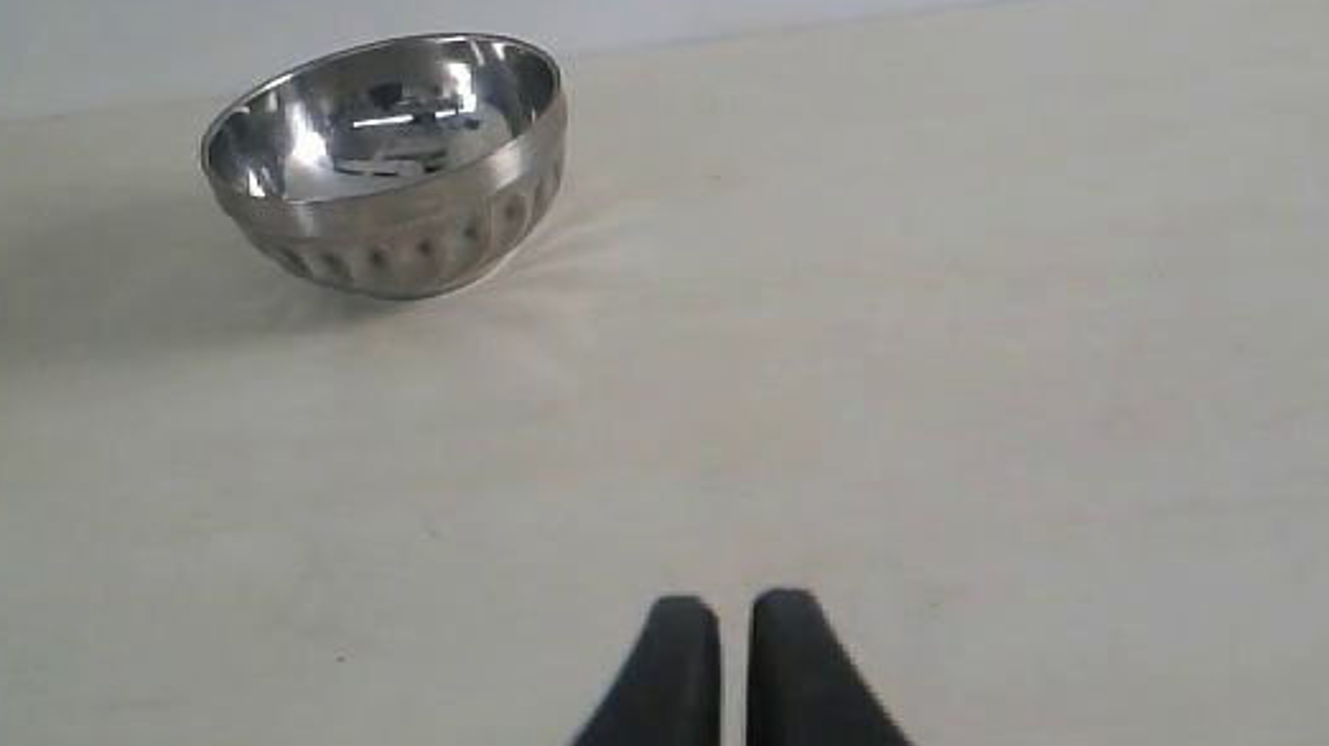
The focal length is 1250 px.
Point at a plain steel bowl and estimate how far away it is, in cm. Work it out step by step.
Position in the image: (380, 194)
Edge pixels: (227, 213), (563, 129)
Apparent span = √((563 - 227)² + (213 - 129)²) = 346 px
Real span ≈ 12.0 cm
Depth = focal length × real span / apparent span = 1250 × 12.0 / 346 = 43.4 cm
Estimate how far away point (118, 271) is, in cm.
54.1
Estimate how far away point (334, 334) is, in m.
0.483
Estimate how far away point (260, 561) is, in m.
0.385
